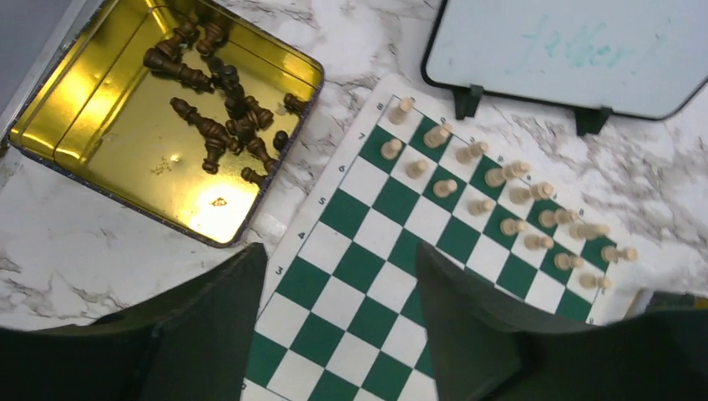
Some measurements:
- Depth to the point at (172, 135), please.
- 12.4 inches.
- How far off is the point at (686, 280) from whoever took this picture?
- 16.2 inches.
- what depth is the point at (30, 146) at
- 10.3 inches.
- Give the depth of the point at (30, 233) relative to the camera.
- 11.4 inches.
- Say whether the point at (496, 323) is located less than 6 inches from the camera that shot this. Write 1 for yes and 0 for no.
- 1
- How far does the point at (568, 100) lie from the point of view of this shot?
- 14.6 inches.
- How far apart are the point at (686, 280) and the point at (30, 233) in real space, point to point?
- 25.8 inches.
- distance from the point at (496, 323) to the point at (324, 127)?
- 11.8 inches.
